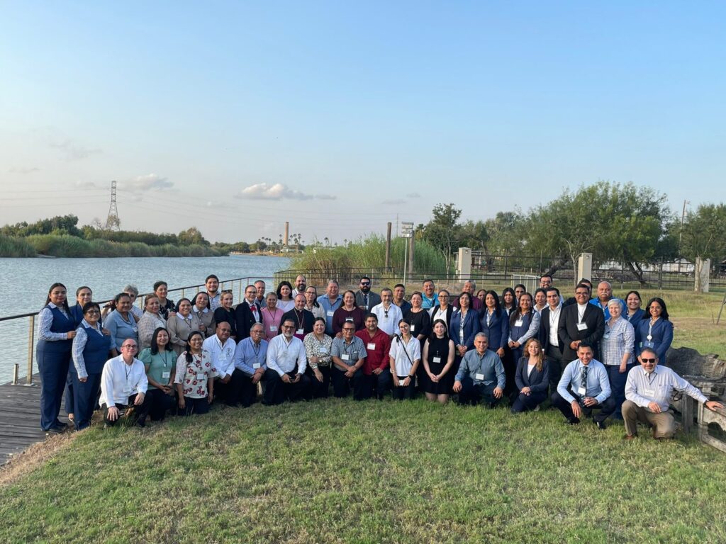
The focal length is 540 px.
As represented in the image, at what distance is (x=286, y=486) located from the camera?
4484 mm

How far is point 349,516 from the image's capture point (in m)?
3.99

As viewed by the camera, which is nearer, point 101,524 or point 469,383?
point 101,524

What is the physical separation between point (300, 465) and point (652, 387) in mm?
3772

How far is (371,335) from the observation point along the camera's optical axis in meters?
7.44

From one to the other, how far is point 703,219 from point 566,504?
3332cm

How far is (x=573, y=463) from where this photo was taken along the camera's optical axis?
5.05 m

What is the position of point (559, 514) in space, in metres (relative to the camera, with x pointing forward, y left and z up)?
(4.08, -1.48, -1.84)

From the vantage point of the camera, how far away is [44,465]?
15.9 feet

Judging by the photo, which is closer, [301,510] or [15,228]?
[301,510]

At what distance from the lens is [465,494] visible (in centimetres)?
437

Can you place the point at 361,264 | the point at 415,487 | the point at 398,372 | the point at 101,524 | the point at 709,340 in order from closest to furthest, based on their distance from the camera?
the point at 101,524 < the point at 415,487 < the point at 398,372 < the point at 709,340 < the point at 361,264

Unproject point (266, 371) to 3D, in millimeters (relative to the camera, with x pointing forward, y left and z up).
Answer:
(6938, 1245, -1282)

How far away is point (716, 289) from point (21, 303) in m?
33.3

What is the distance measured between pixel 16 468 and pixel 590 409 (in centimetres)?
594

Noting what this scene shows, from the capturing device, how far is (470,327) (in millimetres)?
7305

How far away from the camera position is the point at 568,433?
584 centimetres

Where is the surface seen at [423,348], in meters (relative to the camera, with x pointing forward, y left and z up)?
(7.30, -0.82, -1.04)

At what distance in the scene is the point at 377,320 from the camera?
25.1 feet

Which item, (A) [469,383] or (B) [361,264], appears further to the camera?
(B) [361,264]

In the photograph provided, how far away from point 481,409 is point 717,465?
2470 millimetres

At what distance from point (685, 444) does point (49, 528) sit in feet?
19.1

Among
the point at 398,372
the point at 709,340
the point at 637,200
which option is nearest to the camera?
the point at 398,372
